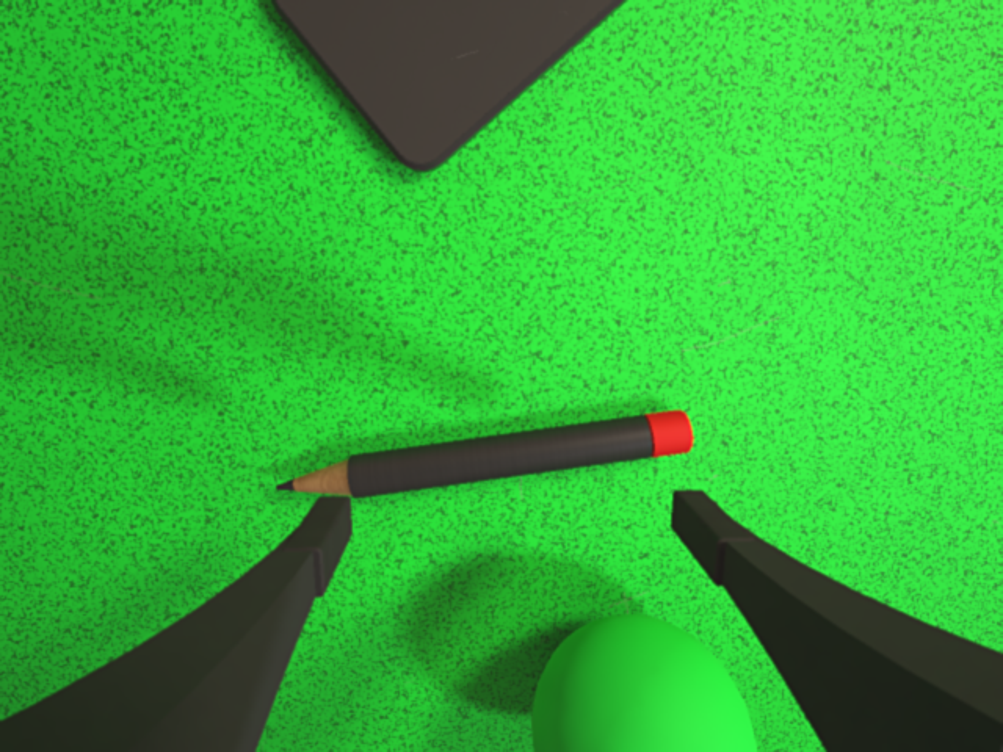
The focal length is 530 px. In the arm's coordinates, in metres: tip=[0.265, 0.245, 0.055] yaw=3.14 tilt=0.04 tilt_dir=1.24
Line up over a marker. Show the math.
Marker: pixel (502, 456)
Where the gripper would land: (506, 452)
Error right in the image ≈ -0.002 m
Error up in the image ≈ -0.001 m
Image right, in the arm's axes = (cos(yaw), sin(yaw)) = (cos(3.14), sin(3.14)) = (-1.000, 0.002)
Image up, in the arm's axes = (-sin(yaw), cos(yaw)) = (-0.002, -1.000)
Move = error right × image right + error up × image up = -0.002 × (-1.000, 0.002) + (-0.001) × (-0.002, -1.000) = (0.002, 0.001) m
New position = tip + move = (0.265, 0.245) + (0.002, 0.001) = (0.267, 0.246) m
Distance to move = √(0.002² + 0.001²) = 0.002 m
Lined up already (within 0.02 m)? 0.002 < 0.02, so yes
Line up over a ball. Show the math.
Ball: pixel (638, 693)
Where the gripper would land: (506, 452)
Error right in the image ≈ 0.038 m
Error up in the image ≈ -0.062 m
Image right, in the arm's axes = (cos(yaw), sin(yaw)) = (cos(3.14), sin(3.14)) = (-1.000, 0.002)
Image up, in the arm's axes = (-sin(yaw), cos(yaw)) = (-0.002, -1.000)
Move = error right × image right + error up × image up = 0.038 × (-1.000, 0.002) + (-0.062) × (-0.002, -1.000) = (-0.038, 0.062) m
New position = tip + move = (0.265, 0.245) + (-0.038, 0.062) = (0.227, 0.307) m
Distance to move = √((-0.038)² + 0.062²) = 0.073 m
Lined up already (within 0.02 m)? 0.073 ≥ 0.02, so no
